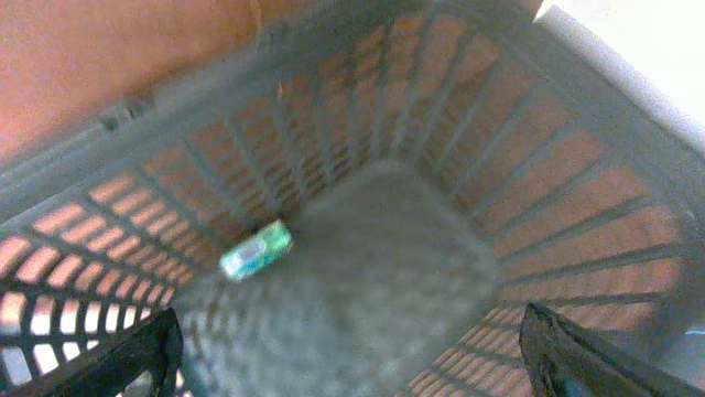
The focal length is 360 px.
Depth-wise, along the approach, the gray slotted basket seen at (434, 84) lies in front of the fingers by 28.4 cm.
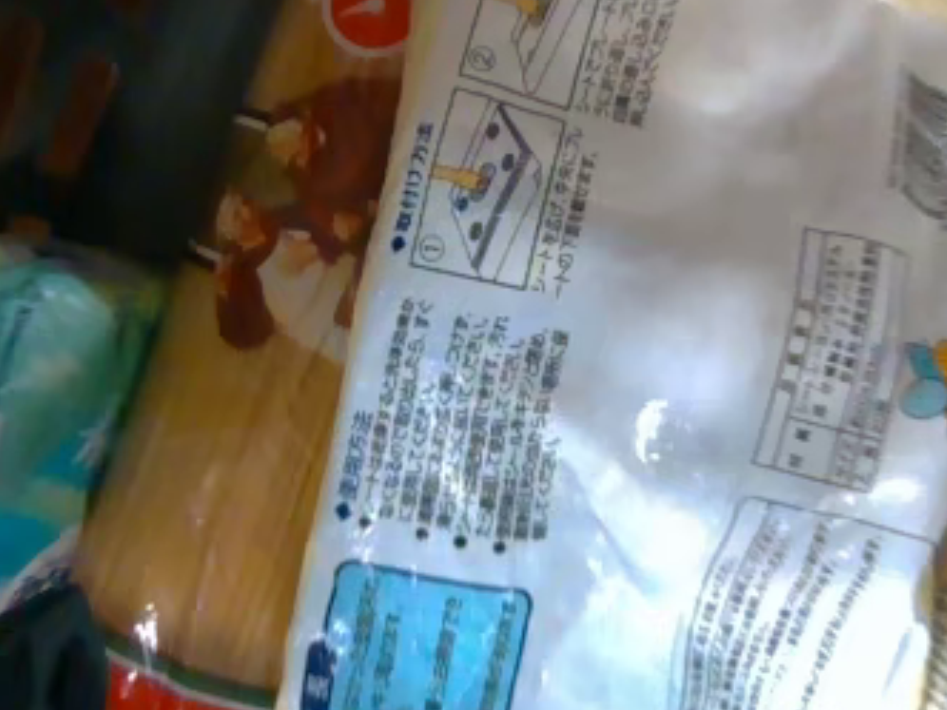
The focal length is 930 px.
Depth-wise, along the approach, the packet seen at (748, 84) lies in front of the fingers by 8.5 cm.
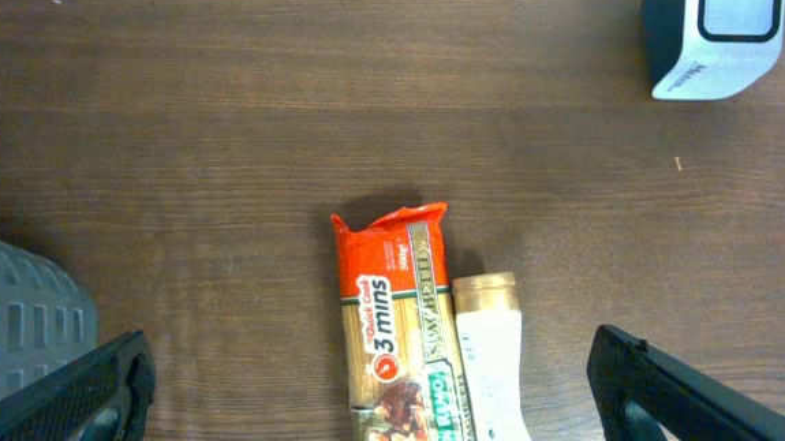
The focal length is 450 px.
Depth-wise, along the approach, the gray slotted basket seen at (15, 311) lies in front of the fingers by 11.0 cm.
